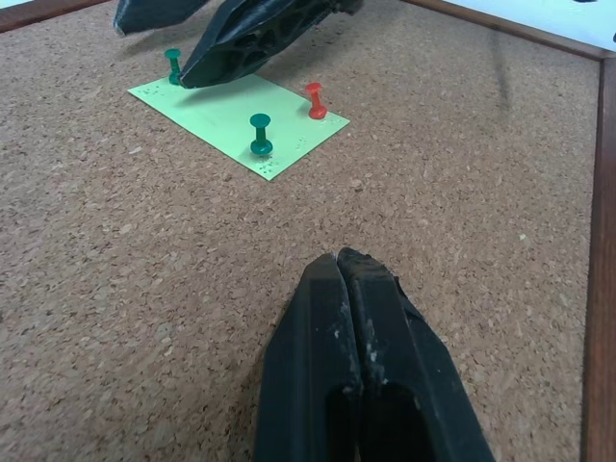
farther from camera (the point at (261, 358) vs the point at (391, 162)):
The point at (391, 162).
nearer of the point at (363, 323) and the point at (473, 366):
The point at (363, 323).
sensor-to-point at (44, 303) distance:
9 centimetres.
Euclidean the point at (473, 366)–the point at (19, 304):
11 centimetres.
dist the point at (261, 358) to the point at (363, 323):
3 centimetres.
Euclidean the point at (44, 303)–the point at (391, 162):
12 centimetres.
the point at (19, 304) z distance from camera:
9 centimetres.
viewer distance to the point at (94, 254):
10 centimetres.
